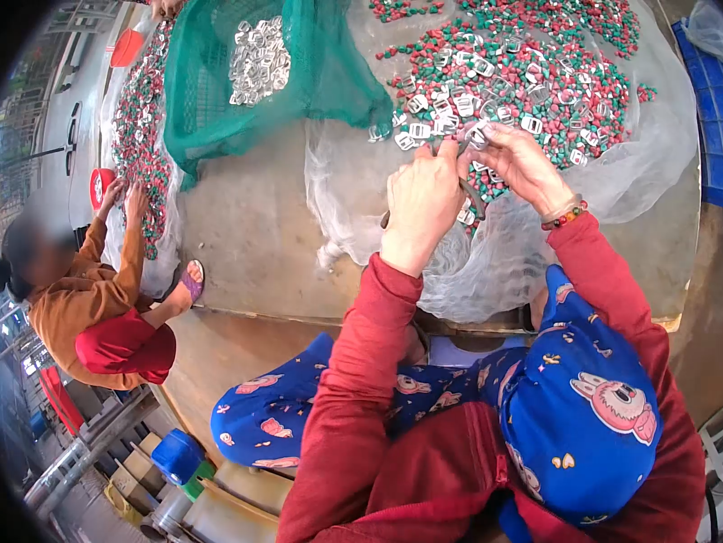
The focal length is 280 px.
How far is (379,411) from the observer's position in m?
0.300

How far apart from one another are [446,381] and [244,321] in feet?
2.497

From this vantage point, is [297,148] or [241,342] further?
[241,342]

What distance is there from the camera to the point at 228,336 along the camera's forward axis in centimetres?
99.3

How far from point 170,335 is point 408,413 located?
2.690ft

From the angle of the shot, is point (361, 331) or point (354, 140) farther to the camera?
point (354, 140)

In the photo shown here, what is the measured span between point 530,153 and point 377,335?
0.861 ft

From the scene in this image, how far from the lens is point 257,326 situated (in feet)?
3.034

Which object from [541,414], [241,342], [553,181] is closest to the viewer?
[541,414]

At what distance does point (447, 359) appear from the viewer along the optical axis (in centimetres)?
55.1

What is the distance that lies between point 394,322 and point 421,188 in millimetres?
133

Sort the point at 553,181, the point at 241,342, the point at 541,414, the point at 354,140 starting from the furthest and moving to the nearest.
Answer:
1. the point at 241,342
2. the point at 354,140
3. the point at 553,181
4. the point at 541,414

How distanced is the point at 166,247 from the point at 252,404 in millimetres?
652

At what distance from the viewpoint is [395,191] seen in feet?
0.886

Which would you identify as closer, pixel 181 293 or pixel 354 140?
pixel 354 140

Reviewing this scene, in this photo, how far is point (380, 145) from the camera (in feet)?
1.632

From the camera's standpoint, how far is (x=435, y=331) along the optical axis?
23.35 inches

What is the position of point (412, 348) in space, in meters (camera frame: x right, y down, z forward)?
(0.101, 0.155, 0.538)

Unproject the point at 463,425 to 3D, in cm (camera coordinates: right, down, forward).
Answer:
(9.5, 14.8, 22.3)

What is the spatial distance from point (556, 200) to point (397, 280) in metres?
0.206

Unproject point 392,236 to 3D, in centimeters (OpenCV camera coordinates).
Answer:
(2.9, -3.3, 26.3)

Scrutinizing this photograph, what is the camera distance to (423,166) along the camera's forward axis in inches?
9.93

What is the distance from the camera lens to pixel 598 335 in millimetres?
166
